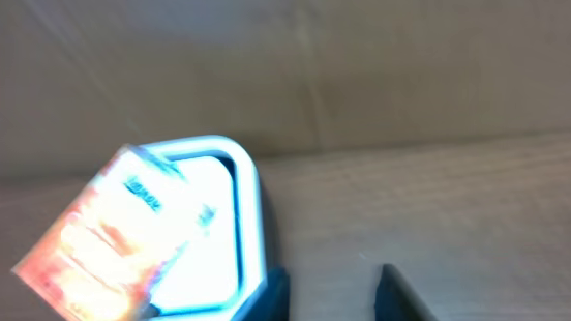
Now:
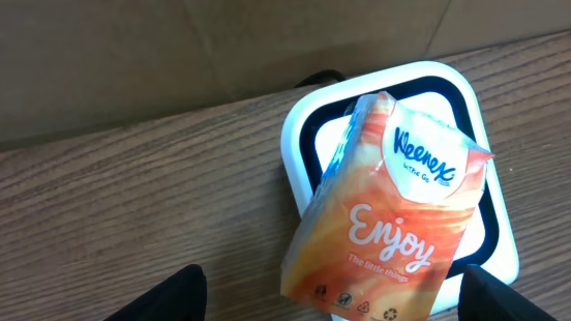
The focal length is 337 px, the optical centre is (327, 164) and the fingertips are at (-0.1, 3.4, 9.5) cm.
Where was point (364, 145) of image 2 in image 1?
[98, 176]
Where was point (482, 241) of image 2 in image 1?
[233, 293]
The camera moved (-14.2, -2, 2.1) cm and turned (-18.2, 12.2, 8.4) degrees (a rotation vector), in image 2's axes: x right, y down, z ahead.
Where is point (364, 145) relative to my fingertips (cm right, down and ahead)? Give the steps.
Same point in image 1: (98, 176)
Lens distortion: small
With the camera's turn undone = (98, 176) rotated by (18.2, -12.2, -8.4) degrees = (-38, 106)
Disparity in x = -38 - 364 = -402 px
Pixels from centre = -38 - 327 = -365 px
Depth = (focal length * move right - pixels from centre * move ahead) / disparity = (337 * (-14.2) - (-365) * 2.1) / (-402) = (-4785.4 - (-766.5)) / (-402) = -4018.9 / (-402) = 10.0 cm
Right of the camera = (x - centre x) * depth / focal length = (364 - 327) * 10.0 / 337 = 1.1 cm
Down from the camera = (y - centre y) * depth / focal length = (145 - 164) * 10.0 / 337 = -0.6 cm
Offset = (right, down, depth) - fingertips = (1.1, -0.6, 10.0) - (-0.1, 3.4, 9.5) = (1.2, -4.0, 0.5) cm
Between the fingers? no
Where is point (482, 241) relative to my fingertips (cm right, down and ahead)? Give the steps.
Same point in image 1: (233, 293)
Lens distortion: small
With the camera's turn undone = (233, 293) rotated by (18.2, -12.2, -8.4) degrees = (173, 203)
Disparity in x = 173 - 482 = -309 px
Pixels from centre = 173 - 327 = -154 px
Depth = (focal length * move right - pixels from centre * move ahead) / disparity = (337 * (-14.2) - (-154) * 2.1) / (-309) = (-4785.4 - (-323.4)) / (-309) = -4462 / (-309) = 14.4 cm
Right of the camera = (x - centre x) * depth / focal length = (482 - 327) * 14.4 / 337 = 6.6 cm
Down from the camera = (y - centre y) * depth / focal length = (241 - 164) * 14.4 / 337 = 3.3 cm
Offset = (right, down, depth) - fingertips = (6.6, 3.3, 14.4) - (-0.1, 3.4, 9.5) = (6.7, -0.1, 4.9) cm
Between the fingers? no
